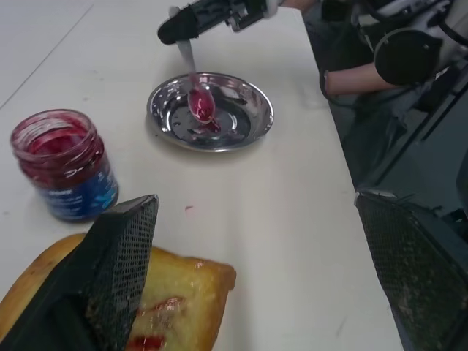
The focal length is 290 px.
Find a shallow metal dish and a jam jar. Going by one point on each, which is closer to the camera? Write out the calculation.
Shallow metal dish: pixel (244, 110), depth ≈ 35.4 cm
Jam jar: pixel (57, 145), depth ≈ 21.6 cm
Comparison: 21.6 < 35.4
Closer: jam jar
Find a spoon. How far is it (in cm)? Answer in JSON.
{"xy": [200, 99], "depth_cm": 32.3}
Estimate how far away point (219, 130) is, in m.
0.33
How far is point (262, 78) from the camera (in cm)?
42.0
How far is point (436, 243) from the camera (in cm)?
6.3
